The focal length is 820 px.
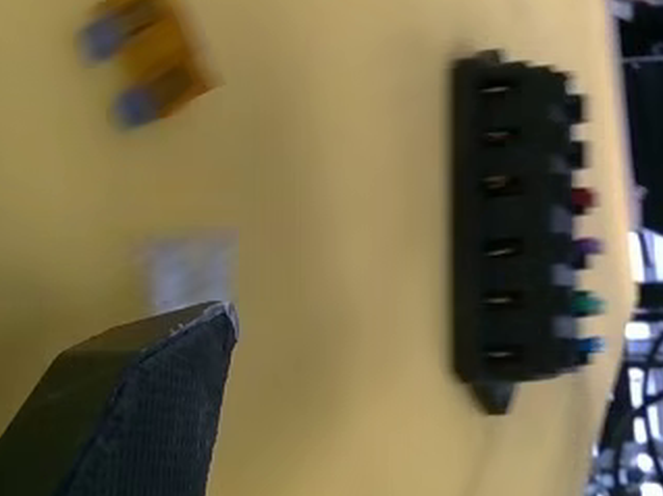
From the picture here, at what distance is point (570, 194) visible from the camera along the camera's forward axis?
0.227 m

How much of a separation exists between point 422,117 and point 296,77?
0.067 m

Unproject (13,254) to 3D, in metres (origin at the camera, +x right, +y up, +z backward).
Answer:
(-0.034, -0.001, -0.094)

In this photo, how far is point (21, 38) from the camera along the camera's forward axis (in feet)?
0.320

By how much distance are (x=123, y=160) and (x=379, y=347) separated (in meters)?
0.079

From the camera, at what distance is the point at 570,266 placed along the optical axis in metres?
0.221

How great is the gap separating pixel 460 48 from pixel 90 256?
164 millimetres

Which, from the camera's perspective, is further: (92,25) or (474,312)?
(474,312)

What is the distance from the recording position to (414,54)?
207mm

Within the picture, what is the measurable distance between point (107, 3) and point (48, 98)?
0.67 inches

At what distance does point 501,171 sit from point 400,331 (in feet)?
0.214

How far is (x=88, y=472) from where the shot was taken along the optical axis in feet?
0.212

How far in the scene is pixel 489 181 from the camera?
0.740ft

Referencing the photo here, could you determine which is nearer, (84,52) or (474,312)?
(84,52)

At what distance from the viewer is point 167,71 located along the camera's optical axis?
0.380 feet

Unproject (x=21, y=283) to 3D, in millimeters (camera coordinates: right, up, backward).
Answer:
(-34, -4, -95)

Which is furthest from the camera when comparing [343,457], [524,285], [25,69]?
[524,285]

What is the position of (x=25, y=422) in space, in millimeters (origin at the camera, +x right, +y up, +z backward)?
(-24, -14, -68)

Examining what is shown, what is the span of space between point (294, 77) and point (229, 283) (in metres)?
0.044

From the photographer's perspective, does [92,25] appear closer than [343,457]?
Yes

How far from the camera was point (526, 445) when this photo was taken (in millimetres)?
269

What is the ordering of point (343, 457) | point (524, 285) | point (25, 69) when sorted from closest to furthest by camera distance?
point (25, 69) < point (343, 457) < point (524, 285)

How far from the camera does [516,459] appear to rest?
259mm
